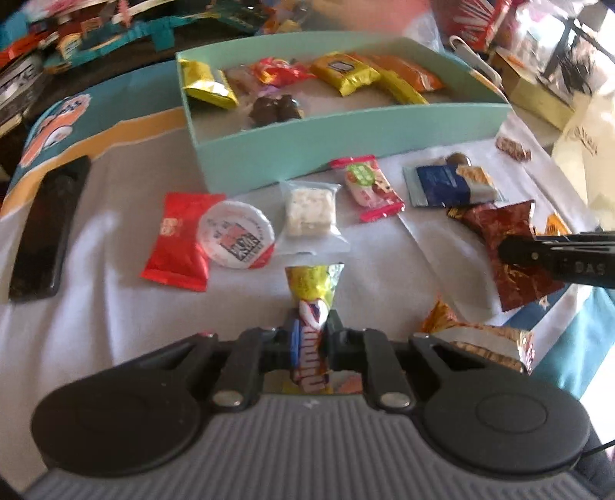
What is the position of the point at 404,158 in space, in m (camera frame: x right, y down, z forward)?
(0.096, -0.090, 0.270)

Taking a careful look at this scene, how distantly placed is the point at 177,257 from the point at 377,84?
1.087ft

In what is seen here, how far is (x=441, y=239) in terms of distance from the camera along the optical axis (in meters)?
0.220

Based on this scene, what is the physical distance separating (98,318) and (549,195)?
19.59 inches

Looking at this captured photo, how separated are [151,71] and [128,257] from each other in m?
0.366

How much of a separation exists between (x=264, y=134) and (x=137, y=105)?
9.90 inches

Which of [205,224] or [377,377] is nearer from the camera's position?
[377,377]

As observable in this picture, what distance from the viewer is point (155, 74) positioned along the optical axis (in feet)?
1.146

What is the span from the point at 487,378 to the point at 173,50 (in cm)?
60.4

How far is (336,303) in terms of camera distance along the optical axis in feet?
0.606

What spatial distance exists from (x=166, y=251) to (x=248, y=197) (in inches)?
3.16

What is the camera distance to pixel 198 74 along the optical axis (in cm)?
25.7

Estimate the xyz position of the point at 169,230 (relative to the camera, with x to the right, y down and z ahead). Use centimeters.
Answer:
(-9.7, -1.2, 18.1)

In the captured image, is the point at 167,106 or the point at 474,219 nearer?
the point at 474,219

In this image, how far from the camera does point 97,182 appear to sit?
0.735 feet

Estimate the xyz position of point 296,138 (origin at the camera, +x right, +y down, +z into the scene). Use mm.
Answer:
(-9, -82, 204)

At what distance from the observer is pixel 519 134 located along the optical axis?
1.134ft

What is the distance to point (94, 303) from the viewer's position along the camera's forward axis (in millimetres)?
165

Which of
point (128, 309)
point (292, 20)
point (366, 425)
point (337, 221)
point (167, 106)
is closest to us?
point (366, 425)

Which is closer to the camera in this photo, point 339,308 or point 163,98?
point 339,308

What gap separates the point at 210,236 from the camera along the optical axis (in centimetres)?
17.9

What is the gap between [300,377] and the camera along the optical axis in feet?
0.385

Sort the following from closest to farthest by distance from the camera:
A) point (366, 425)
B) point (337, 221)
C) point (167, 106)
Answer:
1. point (366, 425)
2. point (337, 221)
3. point (167, 106)
